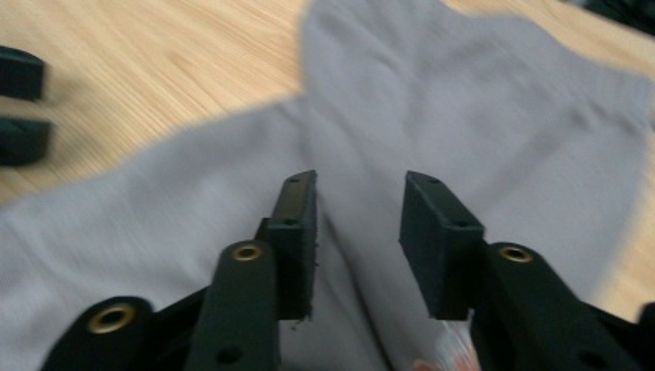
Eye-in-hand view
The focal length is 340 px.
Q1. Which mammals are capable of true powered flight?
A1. Bats

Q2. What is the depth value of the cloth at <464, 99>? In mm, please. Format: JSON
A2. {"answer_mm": 207}

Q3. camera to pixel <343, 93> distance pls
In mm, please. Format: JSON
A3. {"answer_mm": 203}

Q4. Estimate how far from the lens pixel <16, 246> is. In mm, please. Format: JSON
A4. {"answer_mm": 145}

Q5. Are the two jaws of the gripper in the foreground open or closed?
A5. They are open, with a gap between them.

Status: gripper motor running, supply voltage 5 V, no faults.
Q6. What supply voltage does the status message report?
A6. The supply voltage is reported as 5 V.

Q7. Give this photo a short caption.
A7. Black gripper over grey fabric

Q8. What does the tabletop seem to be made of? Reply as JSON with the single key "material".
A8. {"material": "wood"}

